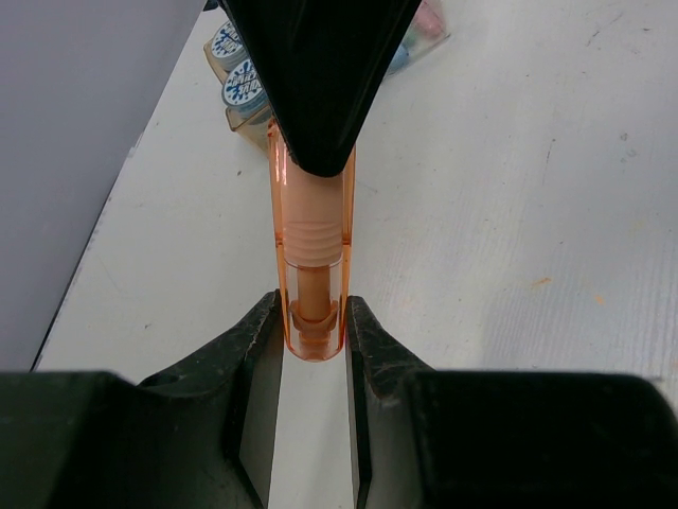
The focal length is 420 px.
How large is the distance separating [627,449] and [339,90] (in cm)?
9.7

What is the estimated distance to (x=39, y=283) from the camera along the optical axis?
22.23 inches

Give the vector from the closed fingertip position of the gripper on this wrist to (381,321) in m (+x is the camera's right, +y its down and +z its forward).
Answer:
(0.049, 0.037, 0.205)

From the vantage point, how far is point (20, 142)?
0.52 metres

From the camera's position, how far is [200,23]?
64.6 cm

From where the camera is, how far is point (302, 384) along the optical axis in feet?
1.21

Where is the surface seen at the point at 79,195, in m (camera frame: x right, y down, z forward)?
(-0.358, -0.089, 0.588)

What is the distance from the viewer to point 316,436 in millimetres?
346

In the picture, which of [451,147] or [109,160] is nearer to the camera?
[451,147]

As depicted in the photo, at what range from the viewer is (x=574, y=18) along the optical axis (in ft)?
1.21

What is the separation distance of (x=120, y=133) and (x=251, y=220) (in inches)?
12.47

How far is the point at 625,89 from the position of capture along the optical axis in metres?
0.33

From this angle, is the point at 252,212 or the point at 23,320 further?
the point at 23,320

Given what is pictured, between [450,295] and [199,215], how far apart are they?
12.29 inches

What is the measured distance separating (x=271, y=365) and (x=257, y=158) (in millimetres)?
410

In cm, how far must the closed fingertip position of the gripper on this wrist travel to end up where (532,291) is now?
22.4

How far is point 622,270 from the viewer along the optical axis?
28.8 cm

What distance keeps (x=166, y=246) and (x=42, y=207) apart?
19.8cm

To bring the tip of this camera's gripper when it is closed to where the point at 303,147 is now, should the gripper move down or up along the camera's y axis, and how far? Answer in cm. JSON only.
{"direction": "up", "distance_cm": 4.6}

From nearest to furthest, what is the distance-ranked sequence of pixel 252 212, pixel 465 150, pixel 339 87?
pixel 339 87 → pixel 465 150 → pixel 252 212

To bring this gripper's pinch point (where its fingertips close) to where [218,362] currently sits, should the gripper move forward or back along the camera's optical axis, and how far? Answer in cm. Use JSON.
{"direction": "back", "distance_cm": 6.3}

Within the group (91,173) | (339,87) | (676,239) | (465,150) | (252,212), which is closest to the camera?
(339,87)

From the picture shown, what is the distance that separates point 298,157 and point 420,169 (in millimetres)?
293

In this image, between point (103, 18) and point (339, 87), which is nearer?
point (339, 87)

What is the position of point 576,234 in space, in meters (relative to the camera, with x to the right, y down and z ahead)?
(0.184, -0.018, 0.309)

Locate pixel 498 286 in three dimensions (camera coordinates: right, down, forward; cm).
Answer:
(13.0, 2.2, 32.2)

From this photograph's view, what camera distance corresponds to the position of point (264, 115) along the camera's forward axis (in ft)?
1.40
